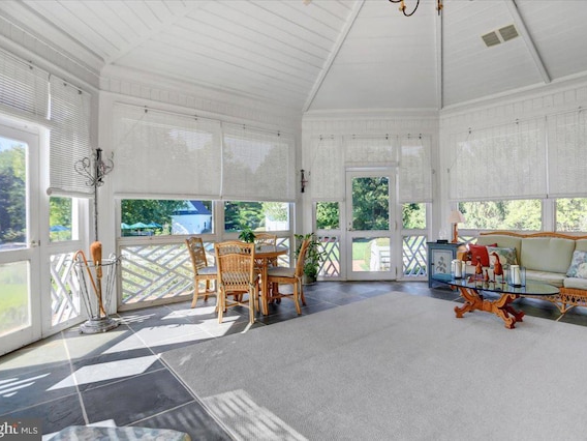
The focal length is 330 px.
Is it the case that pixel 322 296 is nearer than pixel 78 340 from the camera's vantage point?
No

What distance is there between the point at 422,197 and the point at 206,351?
4.57 meters

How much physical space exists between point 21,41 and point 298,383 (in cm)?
382

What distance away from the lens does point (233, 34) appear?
13.5ft

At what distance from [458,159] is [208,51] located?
14.4 ft

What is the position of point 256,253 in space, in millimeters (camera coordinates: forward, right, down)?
(3817, -424, 380)

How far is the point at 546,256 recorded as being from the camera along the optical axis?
4.37m

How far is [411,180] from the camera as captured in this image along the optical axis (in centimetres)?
587

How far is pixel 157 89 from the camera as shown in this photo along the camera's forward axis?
14.7 ft

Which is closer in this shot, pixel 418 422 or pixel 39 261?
pixel 418 422

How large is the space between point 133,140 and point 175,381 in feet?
10.3

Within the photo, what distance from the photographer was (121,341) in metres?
3.21

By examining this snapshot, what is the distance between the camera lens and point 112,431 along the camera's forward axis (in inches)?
50.2

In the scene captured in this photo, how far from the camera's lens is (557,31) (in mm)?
4001

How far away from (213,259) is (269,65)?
9.72 ft

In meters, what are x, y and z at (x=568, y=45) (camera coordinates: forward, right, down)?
(4.12, 3.55, -2.26)

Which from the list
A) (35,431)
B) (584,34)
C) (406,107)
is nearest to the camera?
(35,431)

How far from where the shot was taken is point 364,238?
598 centimetres

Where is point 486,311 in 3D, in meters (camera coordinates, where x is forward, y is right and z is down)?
(3.70, 2.22, 1.04)

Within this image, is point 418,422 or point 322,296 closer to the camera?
point 418,422

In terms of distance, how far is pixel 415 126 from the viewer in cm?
593

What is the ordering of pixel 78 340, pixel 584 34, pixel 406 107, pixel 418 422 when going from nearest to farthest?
pixel 418 422 < pixel 78 340 < pixel 584 34 < pixel 406 107

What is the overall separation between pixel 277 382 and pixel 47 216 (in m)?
2.88
